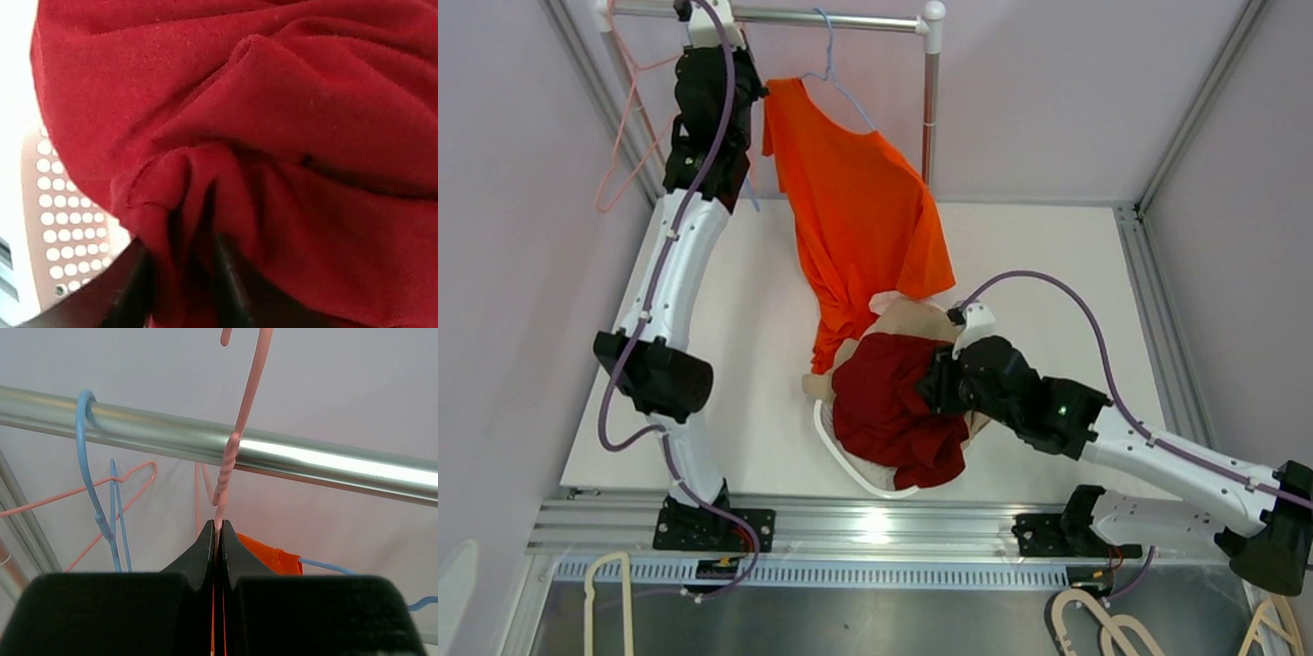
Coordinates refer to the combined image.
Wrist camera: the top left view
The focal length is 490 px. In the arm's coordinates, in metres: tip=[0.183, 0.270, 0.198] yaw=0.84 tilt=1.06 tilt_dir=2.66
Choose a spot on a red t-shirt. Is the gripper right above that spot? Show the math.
Red t-shirt: pixel (309, 129)
Where the gripper would land: (184, 237)
Gap right in the picture ≈ 0.038 m
Gap up in the picture ≈ 0.030 m
Picture right, in the arm's axes = (cos(yaw), sin(yaw)) = (cos(0.84), sin(0.84)) = (0.667, 0.745)
Picture up, in the arm's axes = (-sin(yaw), cos(yaw)) = (-0.745, 0.667)
Move = gap right * picture right + gap up * picture up = 0.038 * (0.667, 0.745) + 0.030 * (-0.745, 0.667) = (0.003, 0.048) m
New position = tip + move = (0.183, 0.270) + (0.003, 0.048) = (0.186, 0.318) m
Length of the move = sqrt(0.003^2 + 0.048^2) = 0.048 m
Lined up (within 0.02 m)? 0.048 >= 0.02, so no
